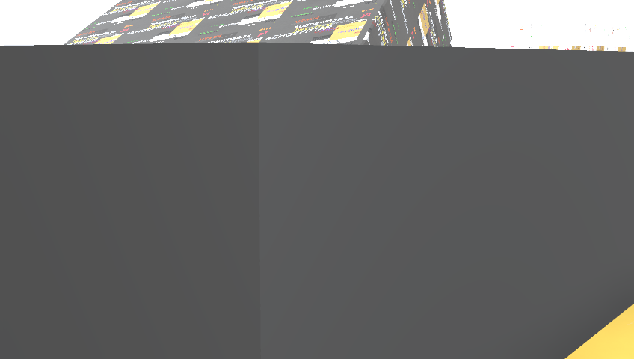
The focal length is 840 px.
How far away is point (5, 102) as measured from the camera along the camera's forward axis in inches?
12.17

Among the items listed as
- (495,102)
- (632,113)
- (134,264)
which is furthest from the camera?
(632,113)

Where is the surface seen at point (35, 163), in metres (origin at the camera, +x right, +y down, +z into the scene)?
(-0.102, -0.006, 0.302)

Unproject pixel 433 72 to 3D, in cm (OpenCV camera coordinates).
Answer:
(4.4, -4.1, 31.7)

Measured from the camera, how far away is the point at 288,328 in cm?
25.7

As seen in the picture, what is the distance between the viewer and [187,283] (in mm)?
263

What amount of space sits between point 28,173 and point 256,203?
0.109 metres

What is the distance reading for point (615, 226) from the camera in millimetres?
523

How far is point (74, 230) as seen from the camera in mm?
293

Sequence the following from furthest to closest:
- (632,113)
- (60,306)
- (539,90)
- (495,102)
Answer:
(632,113), (539,90), (495,102), (60,306)

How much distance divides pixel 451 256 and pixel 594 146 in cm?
17.7

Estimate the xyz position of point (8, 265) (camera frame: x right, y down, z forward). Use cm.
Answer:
(-11.8, 3.3, 32.0)

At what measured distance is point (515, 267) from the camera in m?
0.399

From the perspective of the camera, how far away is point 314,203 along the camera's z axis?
263 mm

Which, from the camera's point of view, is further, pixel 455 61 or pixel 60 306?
pixel 455 61

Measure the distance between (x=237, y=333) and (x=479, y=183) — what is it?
0.487 ft

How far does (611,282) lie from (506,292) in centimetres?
16.6

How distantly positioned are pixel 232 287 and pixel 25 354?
11.5 cm

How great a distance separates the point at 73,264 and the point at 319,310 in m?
0.091

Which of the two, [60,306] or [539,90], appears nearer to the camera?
[60,306]

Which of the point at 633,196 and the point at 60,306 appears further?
the point at 633,196

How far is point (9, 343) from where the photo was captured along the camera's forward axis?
326mm

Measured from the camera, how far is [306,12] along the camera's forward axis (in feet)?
1.298
